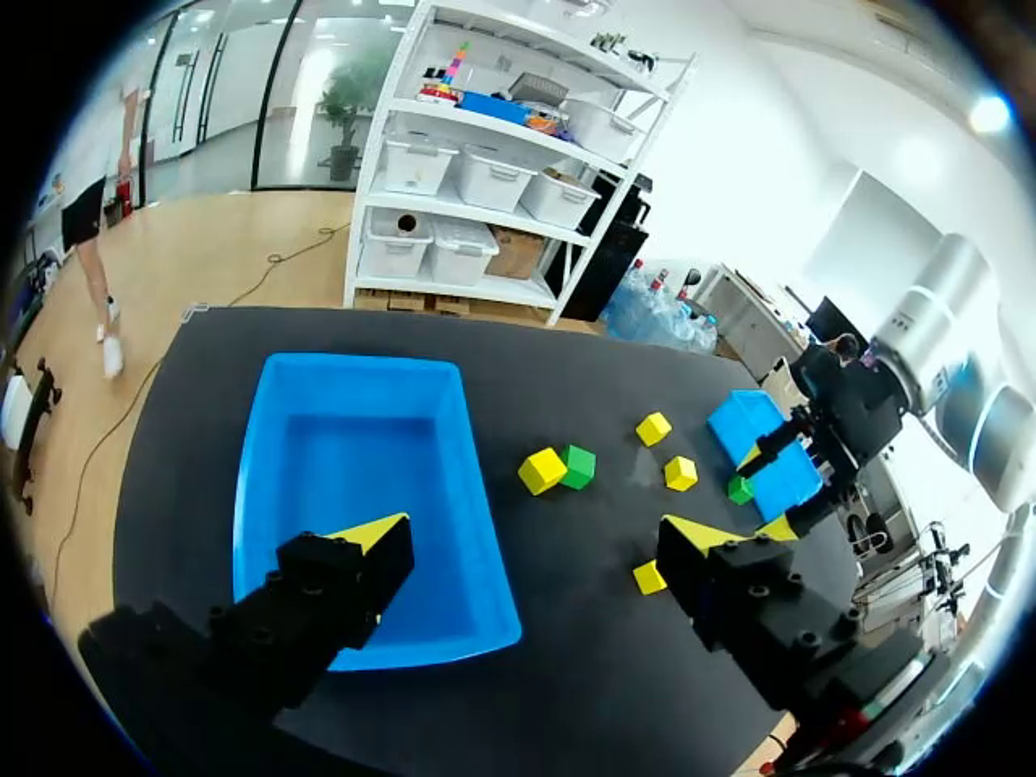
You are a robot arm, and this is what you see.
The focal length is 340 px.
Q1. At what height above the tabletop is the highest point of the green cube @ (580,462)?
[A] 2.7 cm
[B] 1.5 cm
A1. A

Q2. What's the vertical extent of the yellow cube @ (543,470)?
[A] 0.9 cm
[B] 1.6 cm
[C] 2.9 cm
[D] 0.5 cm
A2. C

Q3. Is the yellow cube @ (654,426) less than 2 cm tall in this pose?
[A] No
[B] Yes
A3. A

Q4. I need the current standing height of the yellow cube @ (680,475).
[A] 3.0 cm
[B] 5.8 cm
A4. A

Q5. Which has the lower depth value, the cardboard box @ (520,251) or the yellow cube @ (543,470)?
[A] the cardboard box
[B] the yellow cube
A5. B

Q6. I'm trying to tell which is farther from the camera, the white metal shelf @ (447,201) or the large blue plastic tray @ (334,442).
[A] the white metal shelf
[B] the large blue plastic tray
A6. A

